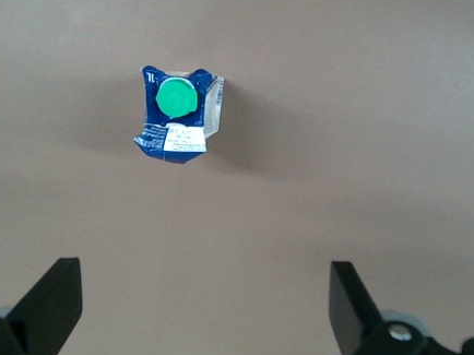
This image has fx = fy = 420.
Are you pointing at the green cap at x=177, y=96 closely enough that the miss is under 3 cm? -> No.
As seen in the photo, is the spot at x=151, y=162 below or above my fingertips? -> Above.
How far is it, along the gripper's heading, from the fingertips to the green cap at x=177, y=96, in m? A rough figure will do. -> 0.19 m.
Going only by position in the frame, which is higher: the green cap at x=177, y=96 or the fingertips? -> The green cap at x=177, y=96.
